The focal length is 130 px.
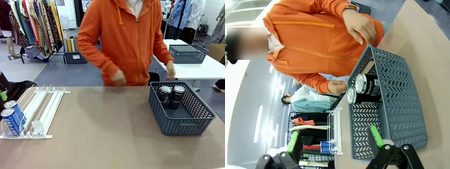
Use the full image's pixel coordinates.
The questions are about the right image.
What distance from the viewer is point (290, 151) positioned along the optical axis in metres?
0.100

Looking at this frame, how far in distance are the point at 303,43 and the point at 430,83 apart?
527mm

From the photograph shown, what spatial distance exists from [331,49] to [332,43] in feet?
0.101

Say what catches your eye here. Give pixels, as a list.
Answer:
- basket (400, 106)

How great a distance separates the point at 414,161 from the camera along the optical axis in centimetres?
7.3

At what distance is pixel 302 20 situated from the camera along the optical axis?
19.54 inches

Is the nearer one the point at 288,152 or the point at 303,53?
the point at 288,152

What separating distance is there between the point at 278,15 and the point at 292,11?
63mm

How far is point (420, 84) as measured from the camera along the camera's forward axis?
0.315m

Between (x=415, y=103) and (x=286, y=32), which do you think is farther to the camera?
(x=286, y=32)

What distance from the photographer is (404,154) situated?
0.266 feet

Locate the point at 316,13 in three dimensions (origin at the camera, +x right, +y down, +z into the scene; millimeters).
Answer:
(-90, -362, 544)

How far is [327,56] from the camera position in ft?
1.997

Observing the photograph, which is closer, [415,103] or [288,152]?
[288,152]

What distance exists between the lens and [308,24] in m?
0.513

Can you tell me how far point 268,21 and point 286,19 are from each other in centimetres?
8.7

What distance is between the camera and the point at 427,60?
286 mm

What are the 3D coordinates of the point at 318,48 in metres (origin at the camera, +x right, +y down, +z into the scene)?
(-0.081, -0.190, 0.580)
